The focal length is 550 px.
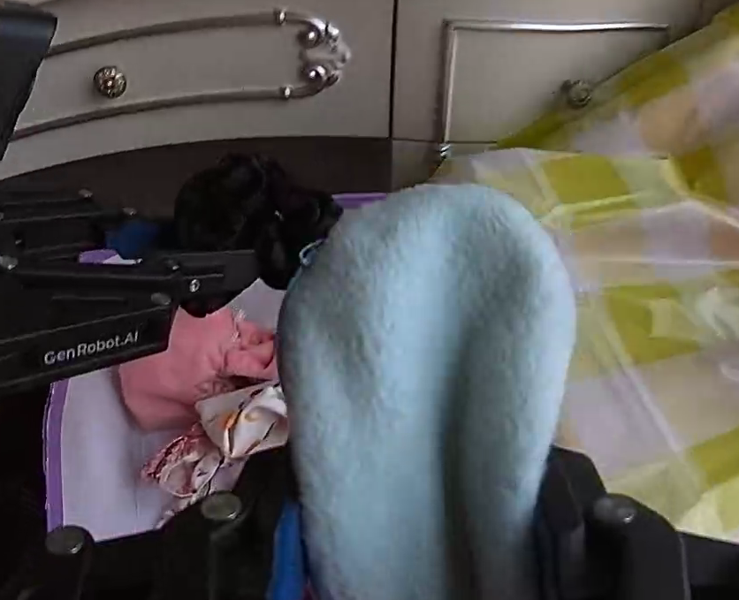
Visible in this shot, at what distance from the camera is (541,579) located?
2.94 inches

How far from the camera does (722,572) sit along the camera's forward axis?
0.062 m

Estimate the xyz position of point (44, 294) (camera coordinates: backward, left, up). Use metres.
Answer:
(-0.148, 0.102, 0.000)

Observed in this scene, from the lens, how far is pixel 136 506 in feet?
1.086

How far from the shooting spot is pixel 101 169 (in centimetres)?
44.8

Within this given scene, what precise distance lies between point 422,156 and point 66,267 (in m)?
0.337

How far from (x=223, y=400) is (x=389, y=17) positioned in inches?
11.41

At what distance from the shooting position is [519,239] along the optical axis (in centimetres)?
9.4

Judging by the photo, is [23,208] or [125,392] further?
[125,392]

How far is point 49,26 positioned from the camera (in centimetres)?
10.1

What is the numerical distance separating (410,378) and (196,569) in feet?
0.157

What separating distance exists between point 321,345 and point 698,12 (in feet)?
1.540

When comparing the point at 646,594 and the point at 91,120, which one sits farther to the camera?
the point at 91,120

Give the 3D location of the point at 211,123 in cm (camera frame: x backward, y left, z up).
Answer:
(-42.1, 13.3, 14.4)

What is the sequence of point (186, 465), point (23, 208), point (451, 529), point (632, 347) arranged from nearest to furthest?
1. point (451, 529)
2. point (23, 208)
3. point (632, 347)
4. point (186, 465)

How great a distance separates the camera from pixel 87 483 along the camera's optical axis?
11.00 inches

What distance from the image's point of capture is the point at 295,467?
9.4 cm
